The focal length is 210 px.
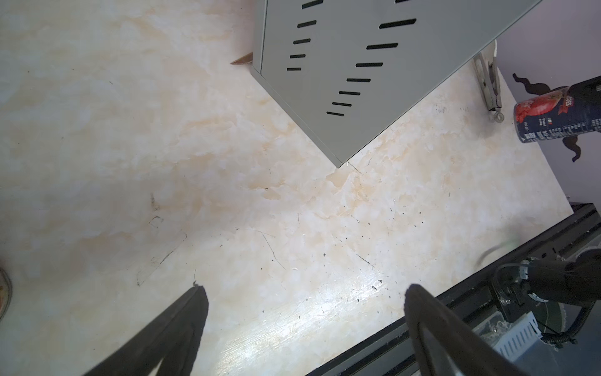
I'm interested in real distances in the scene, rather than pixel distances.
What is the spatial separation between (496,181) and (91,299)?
2.247 ft

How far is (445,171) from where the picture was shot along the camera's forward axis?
41.3cm

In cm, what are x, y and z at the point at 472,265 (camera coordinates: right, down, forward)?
(30.0, 14.5, 37.4)

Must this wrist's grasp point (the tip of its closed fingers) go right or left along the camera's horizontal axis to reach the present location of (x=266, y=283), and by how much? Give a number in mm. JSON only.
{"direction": "left", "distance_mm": 49}

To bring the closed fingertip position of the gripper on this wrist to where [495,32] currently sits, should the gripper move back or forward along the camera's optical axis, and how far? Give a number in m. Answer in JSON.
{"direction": "forward", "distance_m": 0.033}

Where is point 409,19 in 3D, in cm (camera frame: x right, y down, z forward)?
(7.7, -10.9, 15.4)

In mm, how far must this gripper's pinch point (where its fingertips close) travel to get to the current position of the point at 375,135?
202

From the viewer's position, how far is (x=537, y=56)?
1.760ft

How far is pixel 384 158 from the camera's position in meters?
0.382

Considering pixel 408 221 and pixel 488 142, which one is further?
pixel 488 142

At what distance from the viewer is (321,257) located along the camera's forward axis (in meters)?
0.308

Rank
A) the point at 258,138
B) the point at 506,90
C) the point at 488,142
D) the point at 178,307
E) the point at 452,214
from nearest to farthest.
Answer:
the point at 178,307 < the point at 258,138 < the point at 452,214 < the point at 488,142 < the point at 506,90

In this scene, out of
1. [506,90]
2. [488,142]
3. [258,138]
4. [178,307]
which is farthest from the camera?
[506,90]

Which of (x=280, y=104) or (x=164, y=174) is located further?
(x=280, y=104)

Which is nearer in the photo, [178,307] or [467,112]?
[178,307]

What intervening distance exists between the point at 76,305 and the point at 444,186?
21.80 inches

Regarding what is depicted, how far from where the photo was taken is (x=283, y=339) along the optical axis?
0.268 m

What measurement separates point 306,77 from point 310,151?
11.1 cm

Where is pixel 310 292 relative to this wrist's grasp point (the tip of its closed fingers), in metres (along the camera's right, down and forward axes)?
(0.011, 0.096, 0.197)

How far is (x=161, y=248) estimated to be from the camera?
25.8 centimetres

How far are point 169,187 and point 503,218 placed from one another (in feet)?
1.977

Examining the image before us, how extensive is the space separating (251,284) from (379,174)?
262 mm

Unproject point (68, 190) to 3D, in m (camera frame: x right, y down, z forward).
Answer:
(-0.279, 0.014, 0.248)

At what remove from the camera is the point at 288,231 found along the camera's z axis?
30.4 cm

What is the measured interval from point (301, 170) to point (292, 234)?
9.4cm

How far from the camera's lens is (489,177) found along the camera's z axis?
0.441m

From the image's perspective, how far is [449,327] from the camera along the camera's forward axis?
0.066 metres
